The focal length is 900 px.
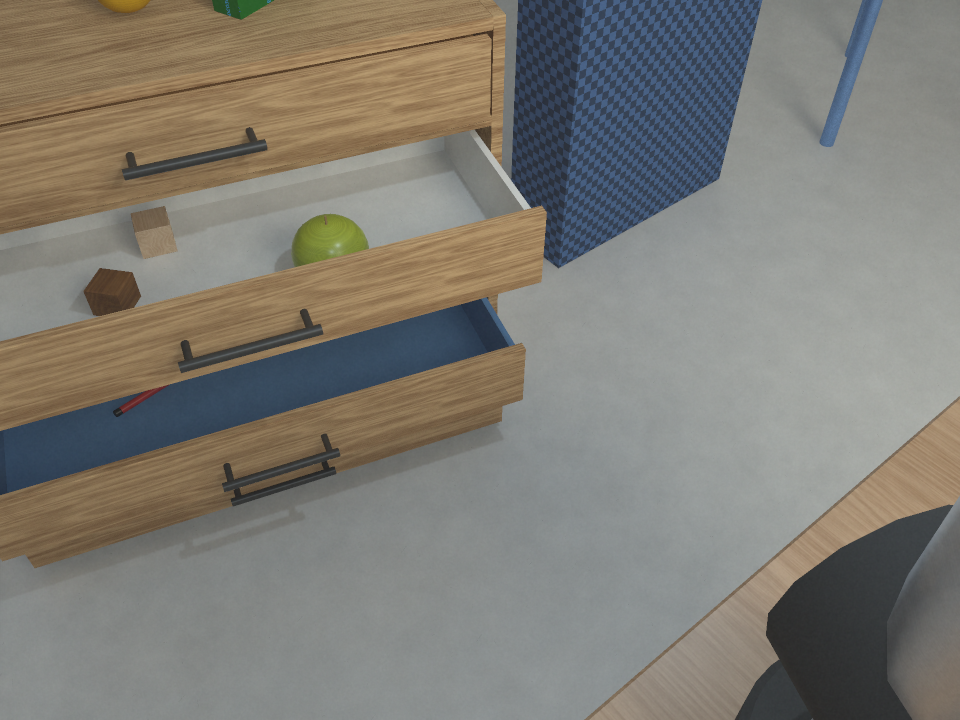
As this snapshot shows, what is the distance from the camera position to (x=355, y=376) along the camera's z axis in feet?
3.94

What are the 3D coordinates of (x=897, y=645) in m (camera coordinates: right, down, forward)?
(0.135, 0.092, 0.293)

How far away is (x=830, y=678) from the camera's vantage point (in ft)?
1.04

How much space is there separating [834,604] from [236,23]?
82.5 centimetres

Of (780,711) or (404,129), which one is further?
(404,129)

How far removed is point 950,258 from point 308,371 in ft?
3.70

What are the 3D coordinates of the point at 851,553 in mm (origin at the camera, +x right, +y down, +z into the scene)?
(131, 68, 320)

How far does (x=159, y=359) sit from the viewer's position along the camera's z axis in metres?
0.86

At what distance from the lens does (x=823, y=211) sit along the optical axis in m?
1.66

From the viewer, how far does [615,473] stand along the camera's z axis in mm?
1258

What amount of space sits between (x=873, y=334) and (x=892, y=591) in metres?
1.25

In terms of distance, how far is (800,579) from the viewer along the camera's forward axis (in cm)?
33.1

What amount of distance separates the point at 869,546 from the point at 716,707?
0.15 m

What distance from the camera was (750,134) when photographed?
6.018ft

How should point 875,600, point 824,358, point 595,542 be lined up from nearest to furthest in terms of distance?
point 875,600 → point 595,542 → point 824,358

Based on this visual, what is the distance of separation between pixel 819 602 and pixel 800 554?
6.96 inches

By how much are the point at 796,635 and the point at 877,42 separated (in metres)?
2.11

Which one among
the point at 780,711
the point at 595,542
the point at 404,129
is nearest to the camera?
the point at 780,711

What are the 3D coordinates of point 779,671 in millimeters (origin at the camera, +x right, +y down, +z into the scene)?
(136, 141, 410)

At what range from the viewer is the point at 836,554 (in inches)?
12.72

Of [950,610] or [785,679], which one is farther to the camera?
[785,679]

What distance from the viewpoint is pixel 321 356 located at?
122.6cm

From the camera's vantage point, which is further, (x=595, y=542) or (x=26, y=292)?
(x=595, y=542)
